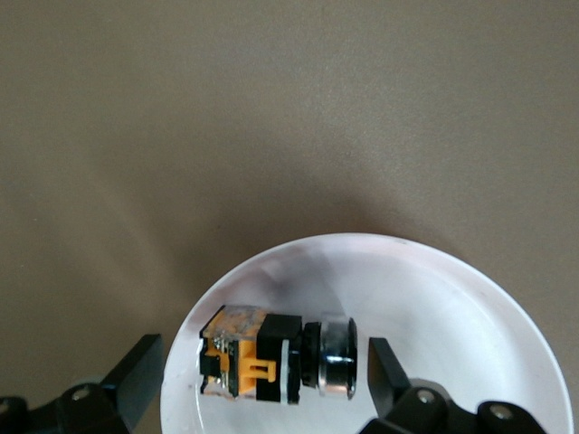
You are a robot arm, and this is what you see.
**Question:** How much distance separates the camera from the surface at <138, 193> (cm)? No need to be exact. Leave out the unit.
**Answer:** 18

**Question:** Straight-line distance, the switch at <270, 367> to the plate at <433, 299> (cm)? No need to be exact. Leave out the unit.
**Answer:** 8

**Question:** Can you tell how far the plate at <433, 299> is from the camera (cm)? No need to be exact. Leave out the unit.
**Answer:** 16

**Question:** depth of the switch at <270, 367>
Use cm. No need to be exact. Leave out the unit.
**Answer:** 14

